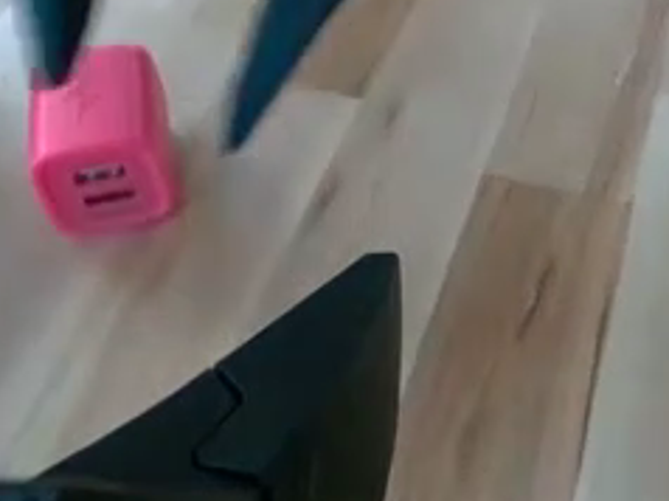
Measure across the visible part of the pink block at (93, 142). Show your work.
Actual span ≈ 3.4 cm
Edge pixels: (28, 154), (169, 129)
Apparent span = √((169 - 28)² + (154 - 129)²) = 143 px
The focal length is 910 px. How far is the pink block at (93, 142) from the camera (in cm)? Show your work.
Depth = focal length · actual span / apparent span = 910 · 3.4 / 143 = 21.6 cm
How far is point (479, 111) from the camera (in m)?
0.28
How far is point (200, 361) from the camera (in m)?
0.22
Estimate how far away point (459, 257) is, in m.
0.24
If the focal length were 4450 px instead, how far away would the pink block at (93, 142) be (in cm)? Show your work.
Depth = focal length · actual span / apparent span = 4450 · 3.4 / 143 = 105.8 cm
